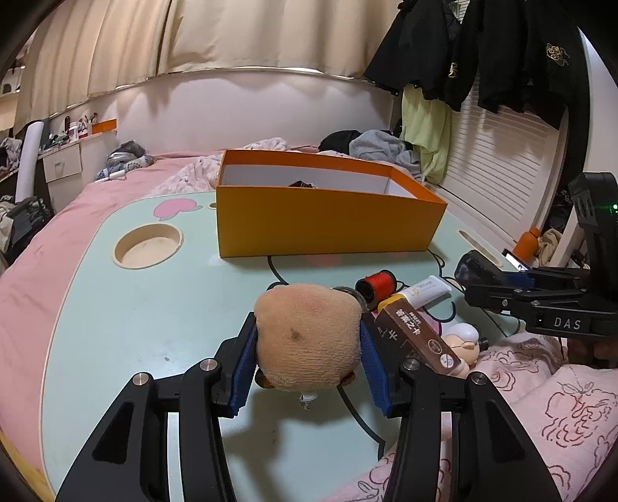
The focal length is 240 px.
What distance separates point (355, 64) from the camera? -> 105.4 cm
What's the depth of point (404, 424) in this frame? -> 5.1 cm
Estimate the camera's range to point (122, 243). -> 19.7 cm
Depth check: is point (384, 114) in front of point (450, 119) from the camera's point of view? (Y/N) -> N
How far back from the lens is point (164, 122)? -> 109.6 cm
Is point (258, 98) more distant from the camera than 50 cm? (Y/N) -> Y
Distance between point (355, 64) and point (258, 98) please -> 62.7 cm
